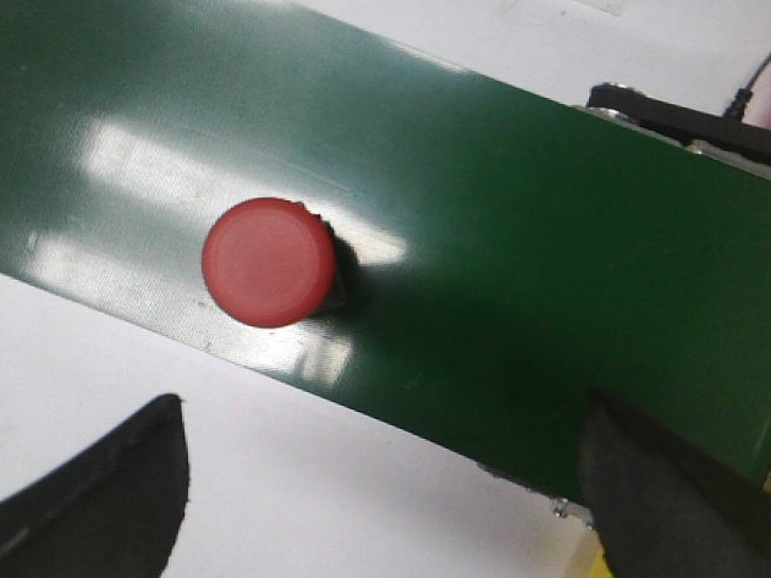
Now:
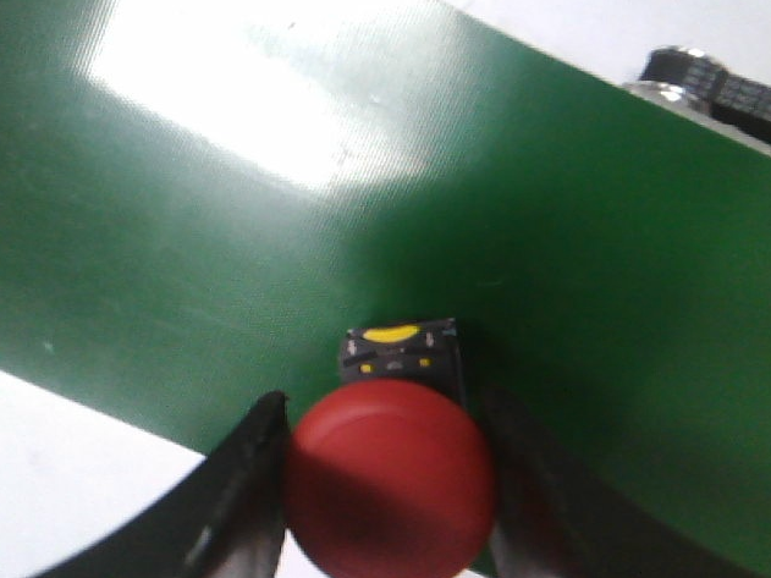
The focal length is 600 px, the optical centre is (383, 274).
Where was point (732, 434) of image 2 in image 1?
[681, 354]
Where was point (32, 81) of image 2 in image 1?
[157, 113]
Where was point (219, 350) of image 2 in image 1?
hidden
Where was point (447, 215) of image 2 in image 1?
[458, 197]
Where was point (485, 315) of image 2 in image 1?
[490, 271]
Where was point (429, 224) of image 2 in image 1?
[445, 204]
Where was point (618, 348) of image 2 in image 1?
[590, 291]
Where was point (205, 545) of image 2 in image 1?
on the gripper
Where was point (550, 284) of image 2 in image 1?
[536, 245]
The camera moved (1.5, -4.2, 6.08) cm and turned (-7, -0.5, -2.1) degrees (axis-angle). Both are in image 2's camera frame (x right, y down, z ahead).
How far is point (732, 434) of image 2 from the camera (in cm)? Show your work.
Match in image 1: (681, 354)
Lens distortion: small
Without the rotation = (681, 354) rotated by (7, 0.5, 2.1) degrees = (683, 291)
Parallax in y = 291 - 434 = -143 px
Pixels from centre = 291 - 274 = 17 px
Depth = (focal length * move down - pixels from centre * move ahead) / parallax = (600 * (-4.2) - 17 * 6.08) / (-143) = (-2520 - 103.36) / (-143) = -2623.36 / (-143) = 18.3 cm
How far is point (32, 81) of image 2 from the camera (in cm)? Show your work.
Match in image 1: (157, 113)
Lens distortion: small
Without the rotation = (157, 113) rotated by (7, 0.5, 2.1) degrees = (161, 23)
Parallax in x = 161 - 32 = 129 px
Pixels from centre = 161 - 383 = -222 px
Depth = (focal length * move right - pixels from centre * move ahead) / parallax = (600 * 1.5 - (-222) * 6.08) / 129 = (900 - (-1349.76)) / 129 = 2249.76 / 129 = 17.4 cm
